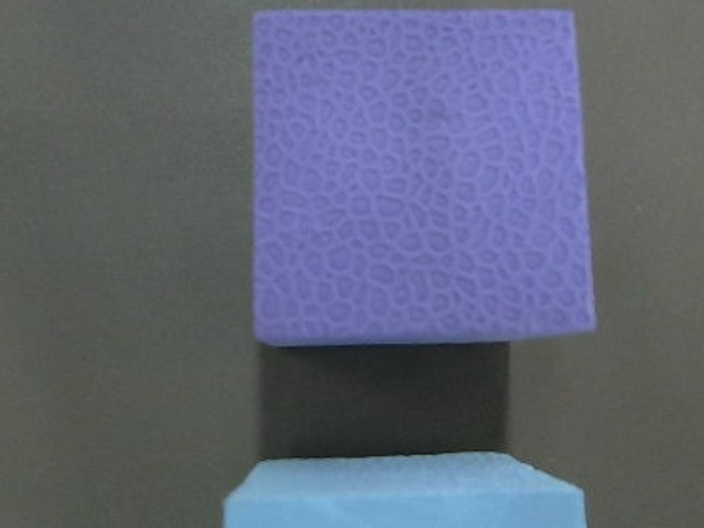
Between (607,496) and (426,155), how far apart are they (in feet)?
0.358

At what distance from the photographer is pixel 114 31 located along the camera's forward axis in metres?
0.201

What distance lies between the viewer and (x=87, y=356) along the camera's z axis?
191 millimetres

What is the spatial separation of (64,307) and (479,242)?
112 mm

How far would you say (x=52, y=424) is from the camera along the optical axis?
188 millimetres

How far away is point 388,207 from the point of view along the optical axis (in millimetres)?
137

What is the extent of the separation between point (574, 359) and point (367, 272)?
0.281 feet

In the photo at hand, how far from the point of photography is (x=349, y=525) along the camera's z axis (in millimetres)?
126

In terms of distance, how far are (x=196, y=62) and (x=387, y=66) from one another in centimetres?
7.9

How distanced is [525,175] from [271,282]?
51 mm

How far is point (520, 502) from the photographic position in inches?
5.07

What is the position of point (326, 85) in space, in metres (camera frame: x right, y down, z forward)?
(-0.005, -0.033, 0.139)

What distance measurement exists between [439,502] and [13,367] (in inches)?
4.69

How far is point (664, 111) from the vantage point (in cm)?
20.6

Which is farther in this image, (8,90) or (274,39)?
(8,90)

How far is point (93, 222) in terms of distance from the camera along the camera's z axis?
0.638 feet

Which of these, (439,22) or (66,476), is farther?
(66,476)

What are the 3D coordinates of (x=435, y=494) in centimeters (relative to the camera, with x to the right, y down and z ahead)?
(1.4, 3.9, 12.8)

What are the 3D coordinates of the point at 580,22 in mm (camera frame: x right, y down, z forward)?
(63, -67, 208)

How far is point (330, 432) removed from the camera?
192mm
